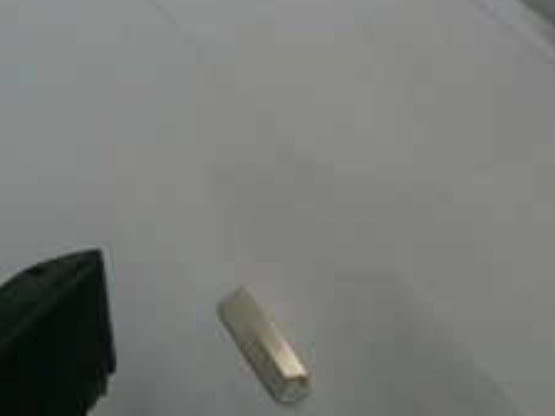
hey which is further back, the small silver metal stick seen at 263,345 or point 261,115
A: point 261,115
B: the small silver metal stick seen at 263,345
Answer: A
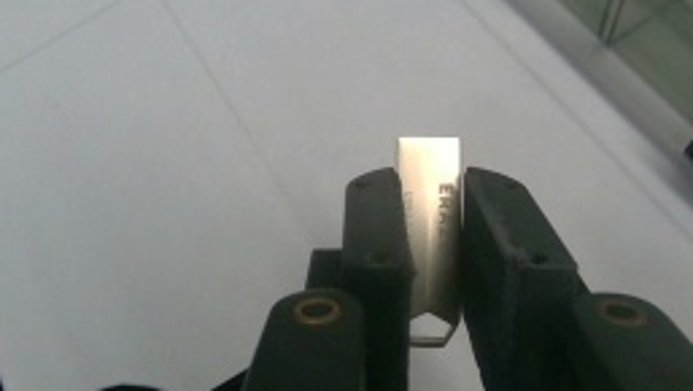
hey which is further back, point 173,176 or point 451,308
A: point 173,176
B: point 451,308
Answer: A
